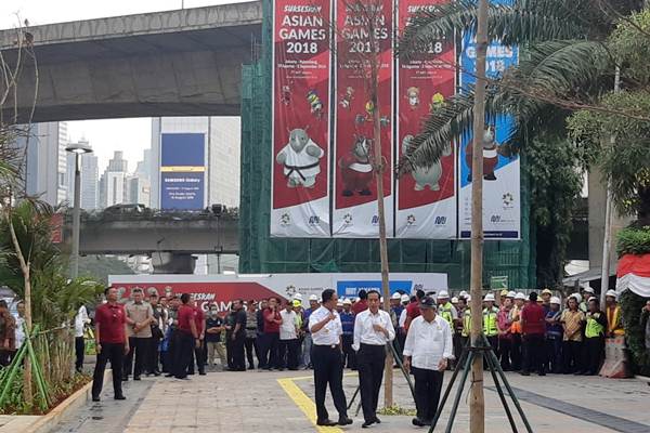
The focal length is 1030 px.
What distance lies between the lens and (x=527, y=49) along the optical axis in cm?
2170

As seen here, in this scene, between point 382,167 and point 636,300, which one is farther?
point 636,300

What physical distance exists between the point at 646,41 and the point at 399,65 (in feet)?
67.8

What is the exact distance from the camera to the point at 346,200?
3450cm

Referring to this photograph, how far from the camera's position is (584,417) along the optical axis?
14.1 metres

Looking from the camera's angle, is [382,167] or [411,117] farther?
[411,117]

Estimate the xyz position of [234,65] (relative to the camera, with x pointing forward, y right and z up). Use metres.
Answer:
(38.50, -3.38, 5.65)

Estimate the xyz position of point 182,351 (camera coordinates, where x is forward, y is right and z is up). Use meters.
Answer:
(21.39, -2.96, -2.80)

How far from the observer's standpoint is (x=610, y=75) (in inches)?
830

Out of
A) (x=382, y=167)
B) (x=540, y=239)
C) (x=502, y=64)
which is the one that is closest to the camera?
(x=382, y=167)

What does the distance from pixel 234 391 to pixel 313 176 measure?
1681cm

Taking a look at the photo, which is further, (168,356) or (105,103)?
(105,103)

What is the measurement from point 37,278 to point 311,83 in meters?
20.6

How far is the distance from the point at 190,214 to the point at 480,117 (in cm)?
3702

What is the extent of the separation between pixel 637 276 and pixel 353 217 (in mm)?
14901

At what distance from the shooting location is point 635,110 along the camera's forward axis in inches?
412

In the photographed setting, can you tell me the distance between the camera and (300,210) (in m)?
34.4

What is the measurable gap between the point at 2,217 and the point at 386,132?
72.2 feet

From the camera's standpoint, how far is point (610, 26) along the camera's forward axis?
73.1ft

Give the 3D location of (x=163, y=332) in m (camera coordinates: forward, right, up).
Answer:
(23.19, -3.65, -2.62)

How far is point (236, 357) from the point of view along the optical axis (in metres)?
25.0

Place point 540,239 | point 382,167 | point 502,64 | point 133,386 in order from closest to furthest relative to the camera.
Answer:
point 382,167
point 133,386
point 502,64
point 540,239

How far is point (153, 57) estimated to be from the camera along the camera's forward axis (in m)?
37.9
